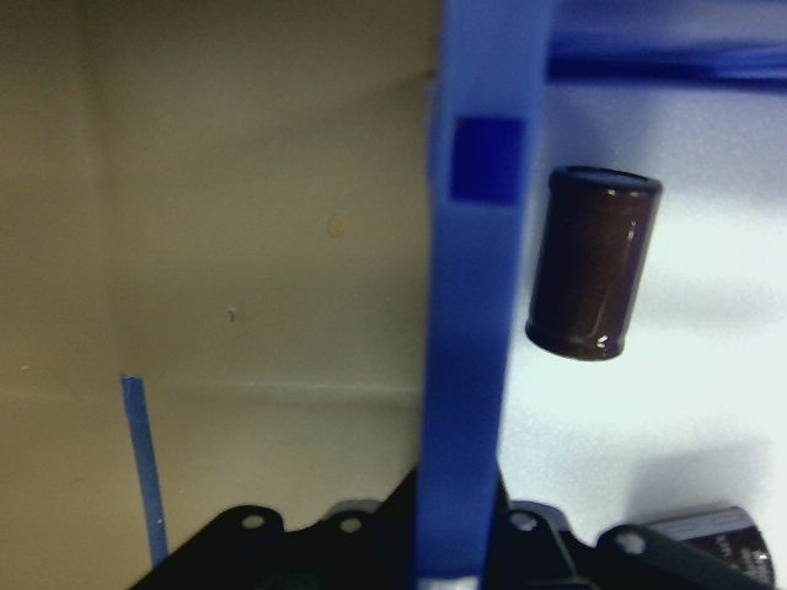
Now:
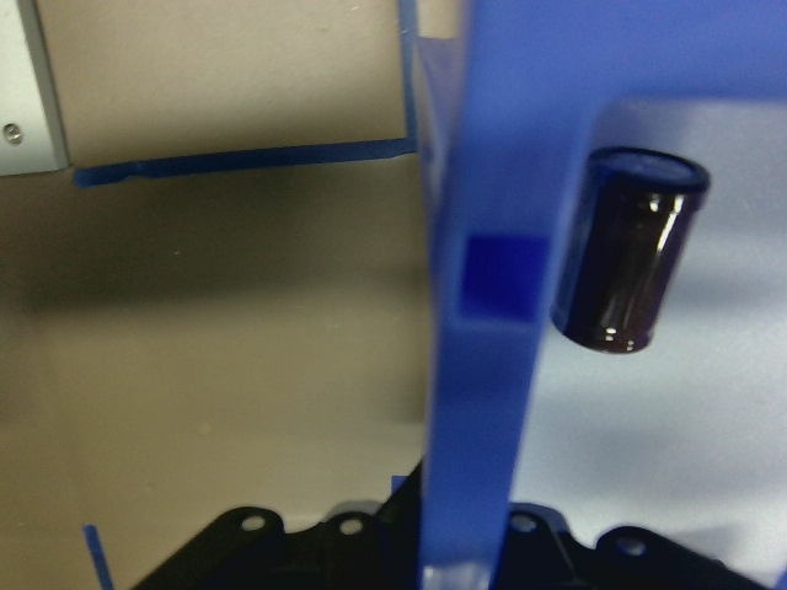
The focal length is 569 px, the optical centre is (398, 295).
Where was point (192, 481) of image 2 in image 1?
[304, 317]
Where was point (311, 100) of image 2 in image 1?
out of view
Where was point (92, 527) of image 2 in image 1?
[139, 382]
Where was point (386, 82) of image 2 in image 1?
out of view
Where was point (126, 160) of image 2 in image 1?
out of view
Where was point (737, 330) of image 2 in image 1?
out of view
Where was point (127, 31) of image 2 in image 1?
out of view
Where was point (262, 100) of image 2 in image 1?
out of view
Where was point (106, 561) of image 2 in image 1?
[154, 437]
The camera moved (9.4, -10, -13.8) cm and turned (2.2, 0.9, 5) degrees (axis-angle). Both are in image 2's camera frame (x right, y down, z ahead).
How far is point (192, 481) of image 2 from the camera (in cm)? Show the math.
Same point in image 1: (304, 317)
Lens distortion: small
Without the rotation = (304, 317) rotated by (-2.2, -0.9, -5) degrees = (298, 348)
Parallax in y = 348 − 481 = -133 px
Pixels from centre = 348 − 295 = 53 px
Depth = (focal length × move down − pixels from centre × move ahead) / parallax = (569 × (-10) − 53 × (-13.8)) / (-133) = (-5690 − (-731.4)) / (-133) = -4958.6 / (-133) = 37.3 cm
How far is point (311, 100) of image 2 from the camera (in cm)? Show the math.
Same point in image 1: out of view, so can't triangulate
Depth ≈ 30.1 cm
